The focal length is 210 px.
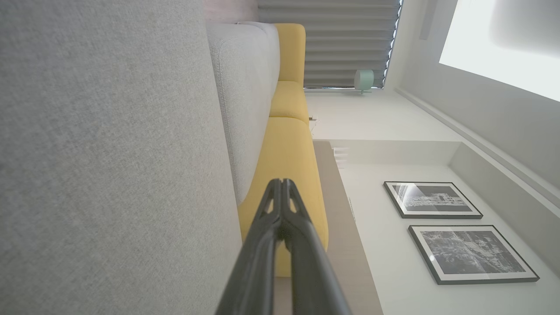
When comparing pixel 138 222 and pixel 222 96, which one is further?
pixel 222 96

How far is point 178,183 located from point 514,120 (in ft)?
8.583

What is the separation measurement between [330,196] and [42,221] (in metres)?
1.379

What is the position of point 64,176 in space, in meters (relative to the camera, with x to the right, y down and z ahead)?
(-0.122, 0.006, 0.116)

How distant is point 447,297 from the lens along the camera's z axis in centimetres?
108.5

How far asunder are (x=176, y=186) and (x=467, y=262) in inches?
66.00

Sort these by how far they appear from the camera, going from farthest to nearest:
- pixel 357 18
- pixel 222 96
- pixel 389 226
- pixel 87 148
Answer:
pixel 357 18, pixel 389 226, pixel 222 96, pixel 87 148

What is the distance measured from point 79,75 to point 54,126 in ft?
0.116

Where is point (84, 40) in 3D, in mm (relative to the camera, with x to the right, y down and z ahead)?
(-119, -77, 123)

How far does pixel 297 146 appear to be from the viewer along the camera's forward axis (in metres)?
1.286

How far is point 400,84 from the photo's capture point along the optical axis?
3.607 metres

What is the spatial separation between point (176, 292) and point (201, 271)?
0.058 metres

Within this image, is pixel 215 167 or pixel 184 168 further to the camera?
pixel 215 167

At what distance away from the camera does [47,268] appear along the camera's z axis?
0.108m

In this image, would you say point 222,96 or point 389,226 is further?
point 389,226

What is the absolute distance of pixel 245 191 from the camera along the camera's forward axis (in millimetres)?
786

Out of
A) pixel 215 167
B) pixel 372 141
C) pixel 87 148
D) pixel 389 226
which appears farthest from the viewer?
pixel 372 141

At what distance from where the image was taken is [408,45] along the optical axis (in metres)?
3.290

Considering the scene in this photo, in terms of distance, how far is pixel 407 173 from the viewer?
205.6 cm

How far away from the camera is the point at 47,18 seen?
10.2 centimetres

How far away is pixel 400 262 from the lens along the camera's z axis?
1.271m

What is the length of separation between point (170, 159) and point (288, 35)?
2767 mm

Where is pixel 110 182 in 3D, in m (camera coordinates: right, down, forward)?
(-0.119, 0.011, 0.146)
